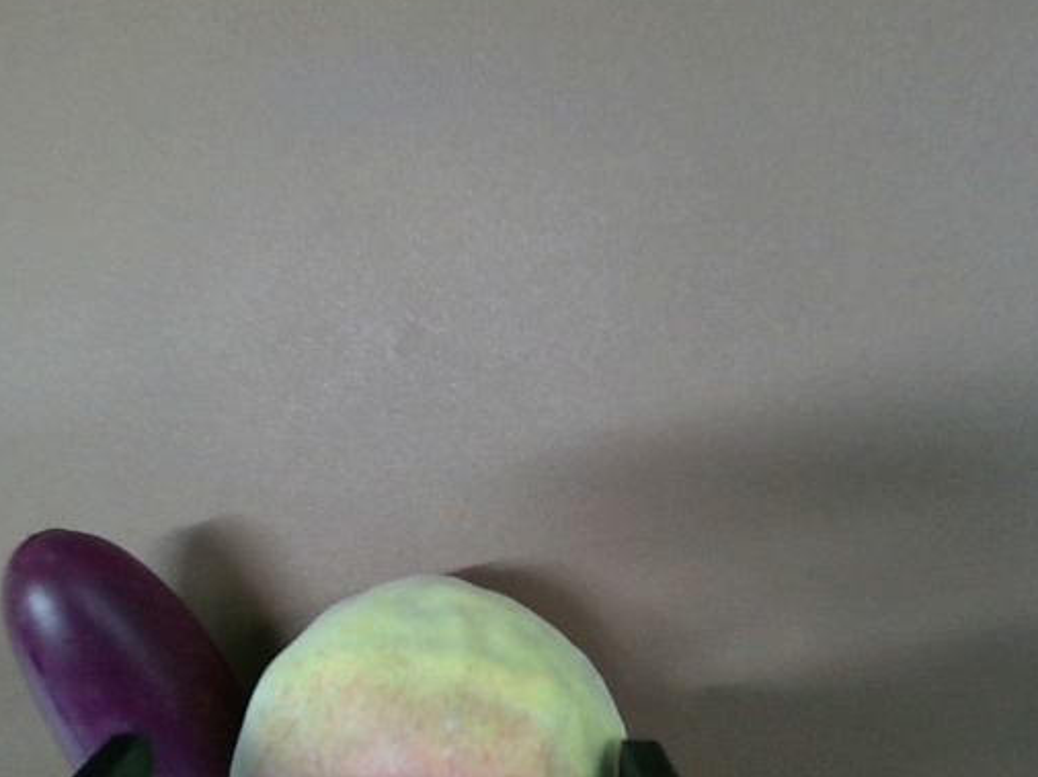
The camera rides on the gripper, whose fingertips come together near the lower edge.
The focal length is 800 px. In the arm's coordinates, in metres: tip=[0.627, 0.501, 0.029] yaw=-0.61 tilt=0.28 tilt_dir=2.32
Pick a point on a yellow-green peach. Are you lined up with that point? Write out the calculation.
Yellow-green peach: pixel (429, 761)
Spot straight below the gripper: (392, 757)
Gap right in the image ~ 0.017 m
Gap up in the image ~ 0.014 m
Image right, in the arm's axes = (cos(yaw), sin(yaw)) = (cos(-0.61), sin(-0.61)) = (0.820, -0.573)
Image up, in the arm's axes = (-sin(yaw), cos(yaw)) = (0.573, 0.820)
Move = gap right * image right + gap up * image up = 0.017 * (0.820, -0.573) + 0.014 * (0.573, 0.820) = (0.022, 0.002) m
Target = tip + move = (0.627, 0.501) + (0.022, 0.002) = (0.649, 0.503) m
Length of the move = sqrt(0.022**2 + 0.002**2) = 0.022 m
Lined up (within 0.02 m)? 0.022 >= 0.02, so no
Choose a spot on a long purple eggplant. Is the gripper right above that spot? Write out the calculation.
Long purple eggplant: pixel (109, 650)
Spot straight below the gripper: (392, 757)
Gap right in the image ~ -0.055 m
Gap up in the image ~ 0.023 m
Image right, in the arm's axes = (cos(yaw), sin(yaw)) = (cos(-0.61), sin(-0.61)) = (0.820, -0.573)
Image up, in the arm's axes = (-sin(yaw), cos(yaw)) = (0.573, 0.820)
Move = gap right * image right + gap up * image up = -0.055 * (0.820, -0.573) + 0.023 * (0.573, 0.820) = (-0.032, 0.050) m
Target = tip + move = (0.627, 0.501) + (-0.032, 0.050) = (0.595, 0.551) m
Length of the move = sqrt((-0.032)**2 + 0.050**2) = 0.059 m
Lined up (within 0.02 m)? 0.059 >= 0.02, so no
